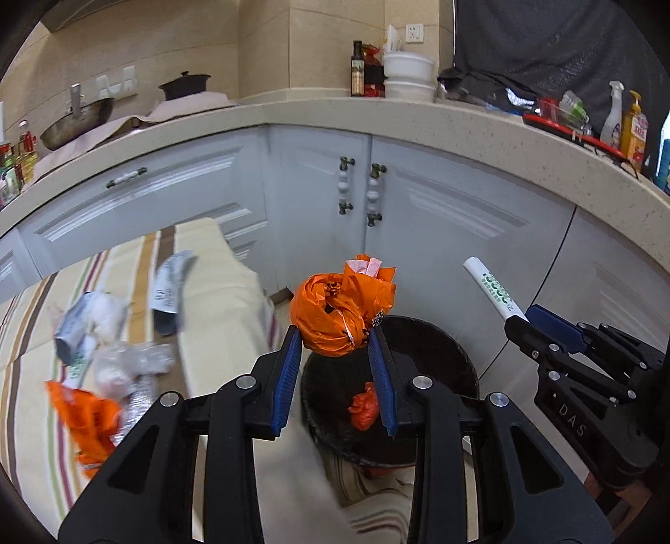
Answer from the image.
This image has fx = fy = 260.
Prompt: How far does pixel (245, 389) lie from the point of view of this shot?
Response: 72mm

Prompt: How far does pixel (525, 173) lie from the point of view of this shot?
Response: 212mm

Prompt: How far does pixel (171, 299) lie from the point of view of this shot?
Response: 199mm

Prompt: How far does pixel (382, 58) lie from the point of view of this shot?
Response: 664mm

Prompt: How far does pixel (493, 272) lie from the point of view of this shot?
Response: 325mm

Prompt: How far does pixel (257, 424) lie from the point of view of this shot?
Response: 62mm

